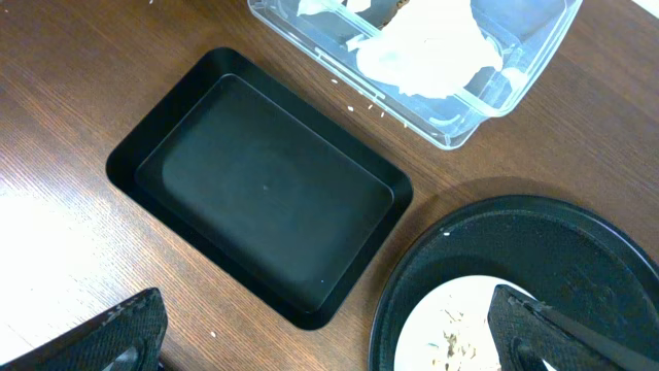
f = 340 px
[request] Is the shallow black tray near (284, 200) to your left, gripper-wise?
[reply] Yes.
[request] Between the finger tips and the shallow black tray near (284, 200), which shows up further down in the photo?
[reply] The finger tips.
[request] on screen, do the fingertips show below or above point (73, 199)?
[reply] Below.
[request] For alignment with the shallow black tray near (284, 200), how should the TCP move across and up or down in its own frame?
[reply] Left: 51 millimeters, then down: 107 millimeters.
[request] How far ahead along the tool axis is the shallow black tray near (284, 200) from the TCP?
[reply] 258 millimeters.
